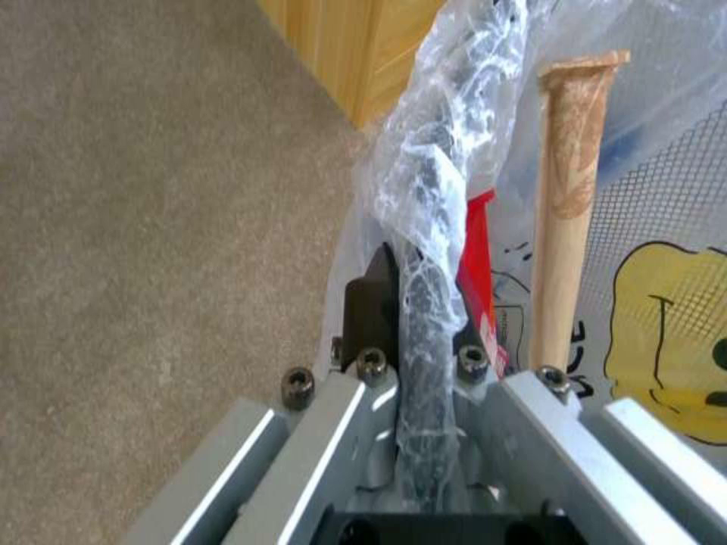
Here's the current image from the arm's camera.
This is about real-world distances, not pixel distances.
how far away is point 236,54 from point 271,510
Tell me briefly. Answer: Straight-line distance, point 271,510 to point 236,54: 70.5cm.
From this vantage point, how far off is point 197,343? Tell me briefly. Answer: From the viewpoint of this photo, point 197,343 is 46.6cm away.
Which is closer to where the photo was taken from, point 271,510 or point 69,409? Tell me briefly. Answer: Depth-wise, of point 271,510 and point 69,409, the nearer is point 271,510.
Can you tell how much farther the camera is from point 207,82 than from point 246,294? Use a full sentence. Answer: Point 207,82 is more remote from the camera than point 246,294 by 11.5cm.
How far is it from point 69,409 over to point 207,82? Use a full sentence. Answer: The actual distance between point 69,409 and point 207,82 is close to 42.0cm.
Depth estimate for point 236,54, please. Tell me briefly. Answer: Along the camera's viewing axis, point 236,54 is 65.3cm out.
